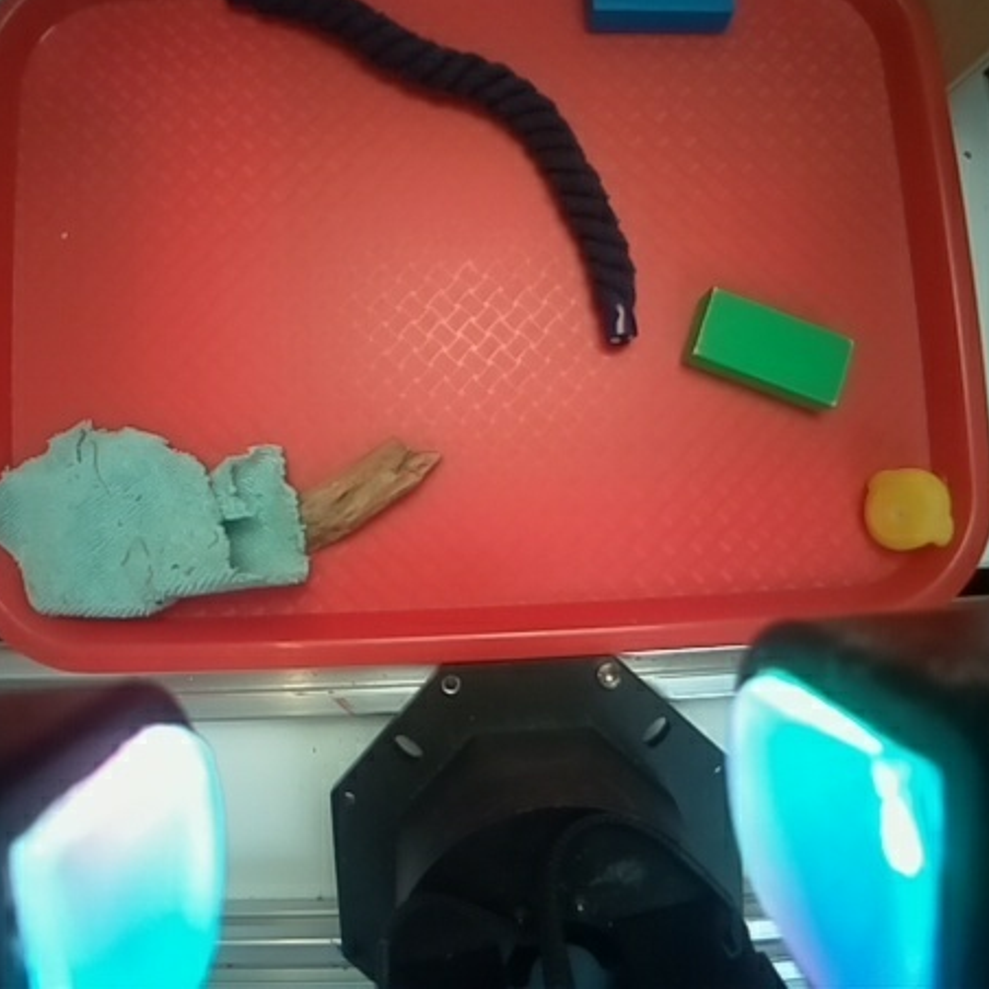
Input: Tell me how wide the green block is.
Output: The width of the green block is 3.5 cm.
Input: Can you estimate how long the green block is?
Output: The longest measurement of the green block is around 6.8 cm.
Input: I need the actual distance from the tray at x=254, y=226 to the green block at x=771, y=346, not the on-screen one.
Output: The tray and the green block sit about 22.6 cm from each other.
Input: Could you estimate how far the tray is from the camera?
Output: The range from the camera to the tray is 30.9 cm.
